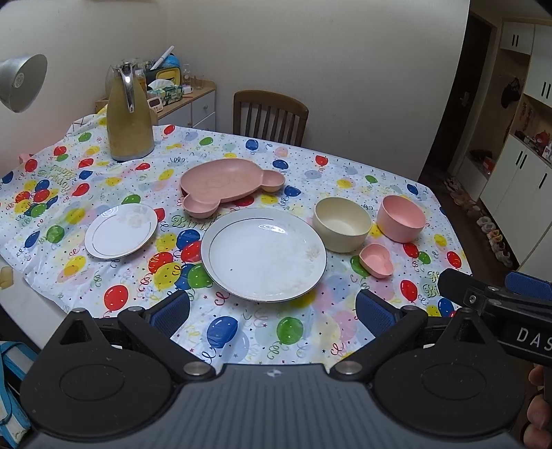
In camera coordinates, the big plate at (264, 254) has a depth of 0.437 metres.
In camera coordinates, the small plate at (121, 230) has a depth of 0.429 metres.
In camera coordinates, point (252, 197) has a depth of 0.556 metres.
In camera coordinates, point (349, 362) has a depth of 0.062 metres.
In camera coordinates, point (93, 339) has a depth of 0.062 metres.
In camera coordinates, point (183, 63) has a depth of 1.189 metres.
